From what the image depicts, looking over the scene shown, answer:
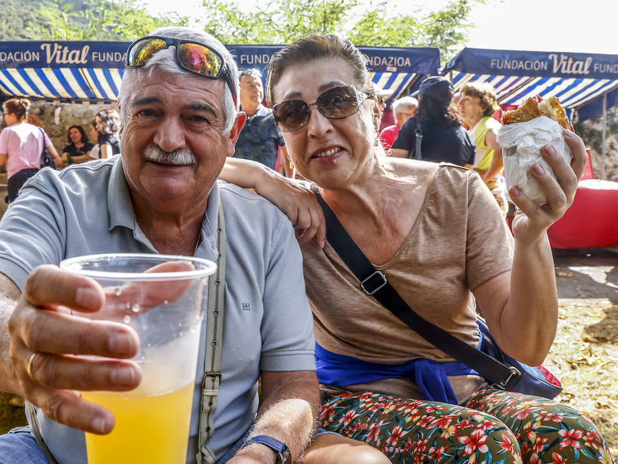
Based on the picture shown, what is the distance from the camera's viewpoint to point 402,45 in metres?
25.6

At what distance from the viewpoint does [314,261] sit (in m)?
1.97

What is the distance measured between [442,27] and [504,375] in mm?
25383

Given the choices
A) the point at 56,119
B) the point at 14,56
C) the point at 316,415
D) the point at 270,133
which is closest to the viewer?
the point at 316,415

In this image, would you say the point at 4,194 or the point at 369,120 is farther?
the point at 4,194

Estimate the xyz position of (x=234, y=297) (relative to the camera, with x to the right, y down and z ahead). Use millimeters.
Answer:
(-210, 182, 1524)

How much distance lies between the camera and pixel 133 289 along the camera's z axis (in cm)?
77

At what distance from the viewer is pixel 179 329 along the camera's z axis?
2.80 ft

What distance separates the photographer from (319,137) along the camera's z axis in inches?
75.6

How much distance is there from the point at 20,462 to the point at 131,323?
2.49 feet

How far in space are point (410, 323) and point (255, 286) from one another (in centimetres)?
61

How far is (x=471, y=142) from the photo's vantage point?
5.34m

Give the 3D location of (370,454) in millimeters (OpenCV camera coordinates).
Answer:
(150, 546, 1361)

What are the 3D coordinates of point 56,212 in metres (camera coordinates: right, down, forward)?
(-0.68, -0.05, 1.42)

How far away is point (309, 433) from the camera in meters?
1.43

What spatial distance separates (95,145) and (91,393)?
343 inches

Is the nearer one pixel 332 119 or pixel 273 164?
pixel 332 119

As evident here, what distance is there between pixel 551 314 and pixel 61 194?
1504 mm

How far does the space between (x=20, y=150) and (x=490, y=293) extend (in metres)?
6.36

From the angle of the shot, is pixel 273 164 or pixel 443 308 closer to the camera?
pixel 443 308

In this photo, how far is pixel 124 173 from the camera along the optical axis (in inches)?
63.2

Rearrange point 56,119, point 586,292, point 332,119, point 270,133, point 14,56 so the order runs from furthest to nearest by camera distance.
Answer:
1. point 56,119
2. point 14,56
3. point 586,292
4. point 270,133
5. point 332,119

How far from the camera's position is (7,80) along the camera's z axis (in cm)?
1087
